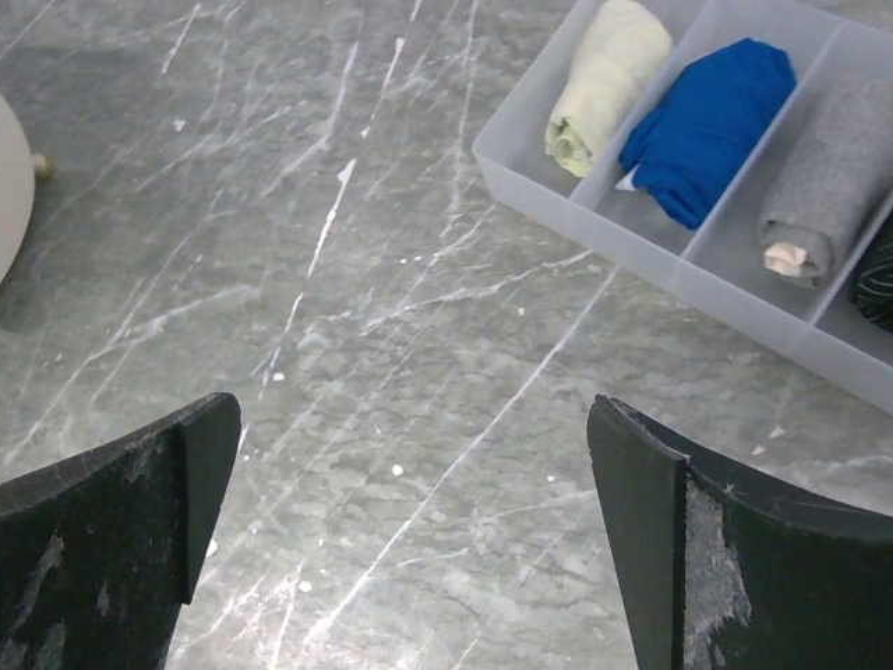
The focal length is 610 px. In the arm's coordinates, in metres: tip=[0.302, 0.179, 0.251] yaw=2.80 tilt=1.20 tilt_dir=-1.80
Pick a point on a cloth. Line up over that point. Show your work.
Cloth: at (624, 48)
Where the gripper would land: (538, 480)
Error right in the image ≈ 0.074 m
Error up in the image ≈ 0.255 m
Image right, in the arm's axes = (cos(yaw), sin(yaw)) = (cos(2.80), sin(2.80)) = (-0.942, 0.335)
Image up, in the arm's axes = (-sin(yaw), cos(yaw)) = (-0.335, -0.942)
Move = error right · image right + error up · image up = 0.074 · (-0.942, 0.335) + 0.255 · (-0.335, -0.942) = (-0.155, -0.215) m
Target = tip + move = (0.302, 0.179) + (-0.155, -0.215) = (0.147, -0.036) m
Length of the move = √((-0.155)² + (-0.215)²) = 0.265 m
Lined up before the move (within 0.02 m)? 0.265 ≥ 0.02, so no
